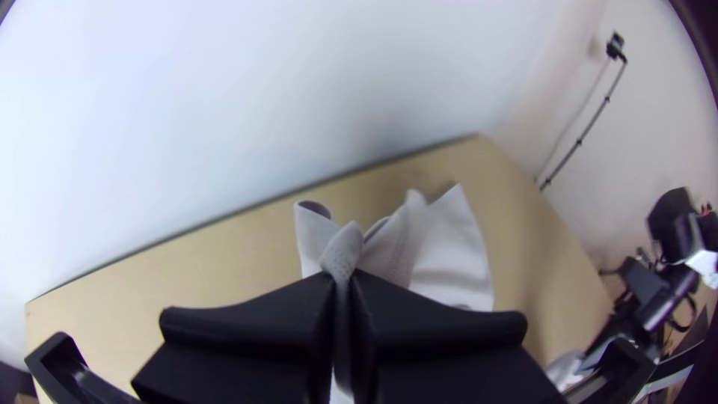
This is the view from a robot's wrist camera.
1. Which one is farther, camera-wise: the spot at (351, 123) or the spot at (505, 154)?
The spot at (505, 154).
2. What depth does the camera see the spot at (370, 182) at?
448 millimetres.
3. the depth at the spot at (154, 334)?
244 millimetres.
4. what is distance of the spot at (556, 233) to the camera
440 millimetres.
